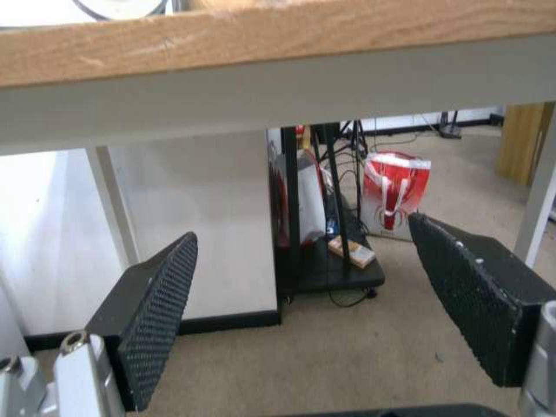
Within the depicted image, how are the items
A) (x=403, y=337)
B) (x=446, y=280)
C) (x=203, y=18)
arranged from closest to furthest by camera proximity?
(x=446, y=280) → (x=203, y=18) → (x=403, y=337)

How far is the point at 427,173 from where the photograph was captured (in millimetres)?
1298

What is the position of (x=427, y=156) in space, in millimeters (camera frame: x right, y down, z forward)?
(1262, -373, 2391)

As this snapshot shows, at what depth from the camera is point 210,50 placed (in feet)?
0.504

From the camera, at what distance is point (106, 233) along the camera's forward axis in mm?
909

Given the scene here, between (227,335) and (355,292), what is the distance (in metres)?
0.524

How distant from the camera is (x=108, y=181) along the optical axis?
75.5cm

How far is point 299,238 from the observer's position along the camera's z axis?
3.610ft

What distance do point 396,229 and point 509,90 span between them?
4.094 ft

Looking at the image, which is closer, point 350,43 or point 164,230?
point 350,43

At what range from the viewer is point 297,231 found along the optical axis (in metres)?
1.081

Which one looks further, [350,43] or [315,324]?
[315,324]

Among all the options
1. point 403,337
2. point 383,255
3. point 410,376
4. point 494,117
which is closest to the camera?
point 410,376

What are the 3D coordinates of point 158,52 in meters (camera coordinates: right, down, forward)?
(-0.066, -0.067, 0.153)

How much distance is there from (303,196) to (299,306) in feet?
1.075

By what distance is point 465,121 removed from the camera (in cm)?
302.0

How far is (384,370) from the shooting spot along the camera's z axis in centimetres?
87.4

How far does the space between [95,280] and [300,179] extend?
77.7 cm

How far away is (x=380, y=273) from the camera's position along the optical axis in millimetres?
1114

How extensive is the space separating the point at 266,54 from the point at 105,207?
771mm

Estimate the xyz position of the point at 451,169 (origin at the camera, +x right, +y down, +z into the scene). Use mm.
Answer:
(1309, -258, 2128)

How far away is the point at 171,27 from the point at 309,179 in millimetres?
1011

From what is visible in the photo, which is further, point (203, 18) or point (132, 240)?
point (132, 240)
